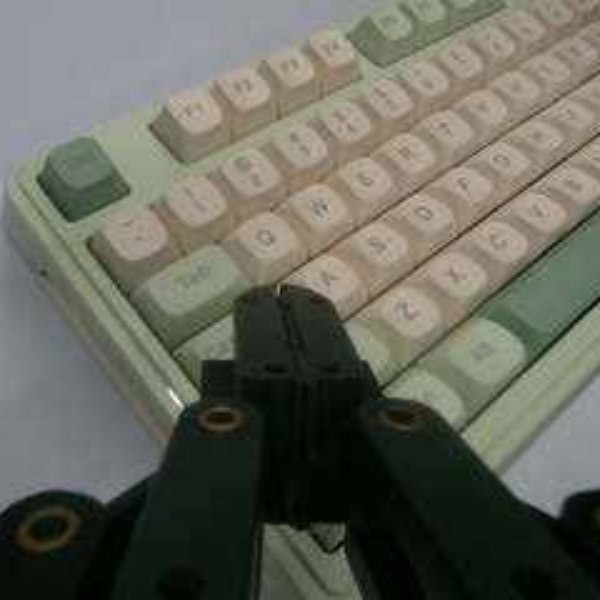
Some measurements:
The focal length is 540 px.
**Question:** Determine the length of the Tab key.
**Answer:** 2.6 cm

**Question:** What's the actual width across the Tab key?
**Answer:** 1.7 cm

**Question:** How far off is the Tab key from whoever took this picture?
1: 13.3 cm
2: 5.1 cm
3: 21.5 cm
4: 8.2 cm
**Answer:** 1: 13.3 cm

